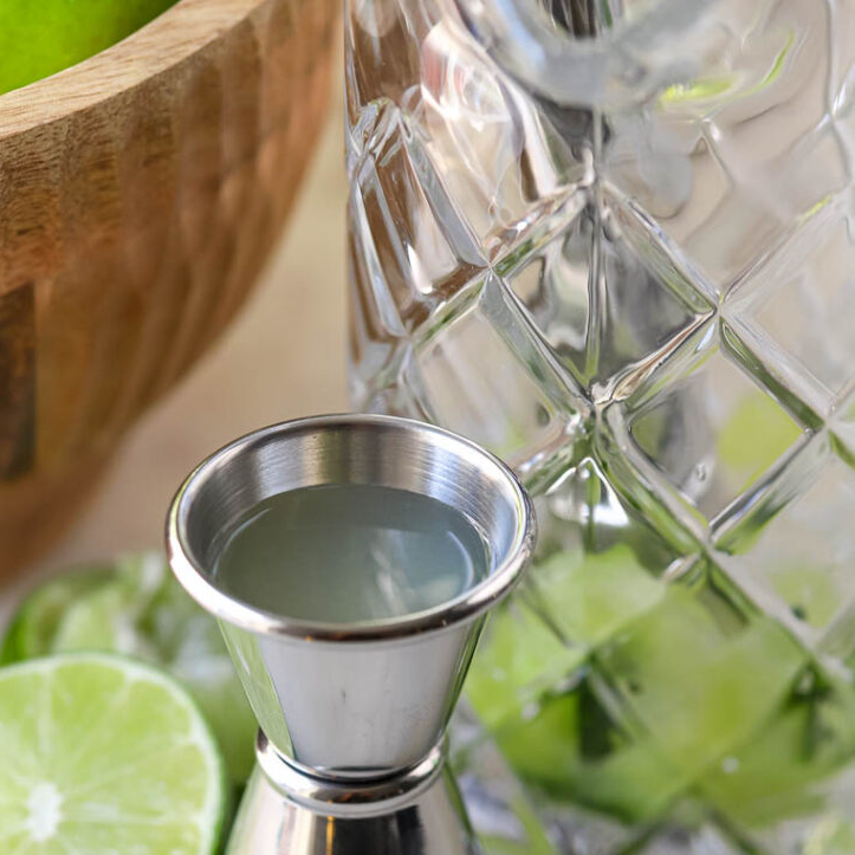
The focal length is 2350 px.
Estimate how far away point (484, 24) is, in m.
0.264
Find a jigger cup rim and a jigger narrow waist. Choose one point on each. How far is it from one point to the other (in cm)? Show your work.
Jigger cup rim: at (304, 474), depth ≈ 27.4 cm
Jigger narrow waist: at (348, 790), depth ≈ 27.3 cm
Difference across the image ≈ 3.7 cm
Depth difference = 27.4 − 27.3 = 0.1 cm
Straight-line distance = √(difference across the image² + depth difference²) = √(3.7² + 0.1²) = 3.7 cm
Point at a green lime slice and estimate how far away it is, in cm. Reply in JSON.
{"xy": [50, 830], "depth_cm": 30.5}
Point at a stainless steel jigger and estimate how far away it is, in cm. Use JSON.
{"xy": [355, 846], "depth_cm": 27.8}
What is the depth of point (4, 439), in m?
0.330
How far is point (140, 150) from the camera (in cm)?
30.1
